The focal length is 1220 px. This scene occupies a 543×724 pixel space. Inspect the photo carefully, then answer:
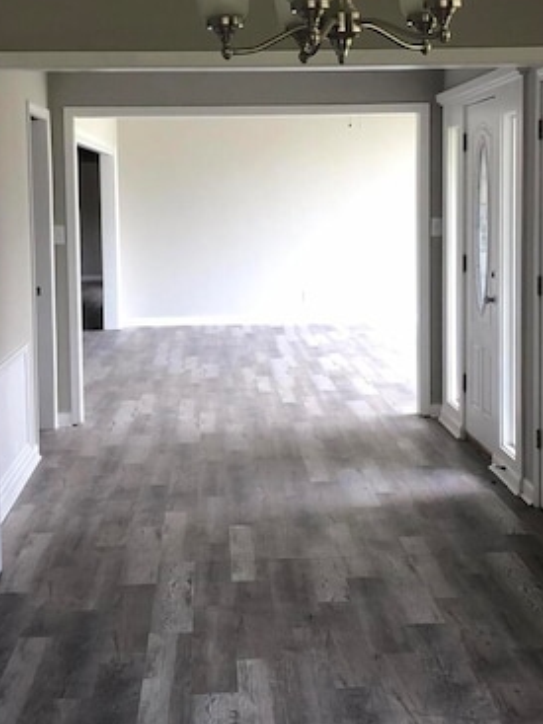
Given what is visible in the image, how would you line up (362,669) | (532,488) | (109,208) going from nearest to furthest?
(362,669) → (532,488) → (109,208)

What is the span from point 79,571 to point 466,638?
168cm

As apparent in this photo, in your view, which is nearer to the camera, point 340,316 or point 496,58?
point 496,58

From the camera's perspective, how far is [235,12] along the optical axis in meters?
2.52

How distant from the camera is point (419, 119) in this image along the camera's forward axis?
25.7 feet

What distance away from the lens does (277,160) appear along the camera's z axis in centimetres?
1332

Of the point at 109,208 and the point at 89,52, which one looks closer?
the point at 89,52

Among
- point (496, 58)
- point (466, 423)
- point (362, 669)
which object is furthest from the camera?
point (466, 423)

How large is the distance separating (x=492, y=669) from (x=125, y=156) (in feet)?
33.0

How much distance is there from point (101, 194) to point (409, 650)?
9.68 meters

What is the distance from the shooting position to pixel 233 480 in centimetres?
651

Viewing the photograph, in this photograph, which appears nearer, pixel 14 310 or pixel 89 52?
pixel 89 52

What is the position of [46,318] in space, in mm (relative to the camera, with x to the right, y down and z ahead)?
(-1398, -272, 7623)

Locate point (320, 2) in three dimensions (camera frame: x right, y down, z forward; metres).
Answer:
(0.09, -0.66, 2.23)

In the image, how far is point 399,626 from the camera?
14.1 feet

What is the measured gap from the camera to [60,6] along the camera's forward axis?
459 cm

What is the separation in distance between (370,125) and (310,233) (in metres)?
1.34

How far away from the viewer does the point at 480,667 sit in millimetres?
3914

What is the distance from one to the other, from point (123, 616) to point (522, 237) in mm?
2692

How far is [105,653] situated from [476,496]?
249cm

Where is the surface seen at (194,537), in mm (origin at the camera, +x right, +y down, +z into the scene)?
(-342, 780, 5469)

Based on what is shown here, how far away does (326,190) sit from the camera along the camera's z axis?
43.9 ft

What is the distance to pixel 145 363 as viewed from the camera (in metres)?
10.8
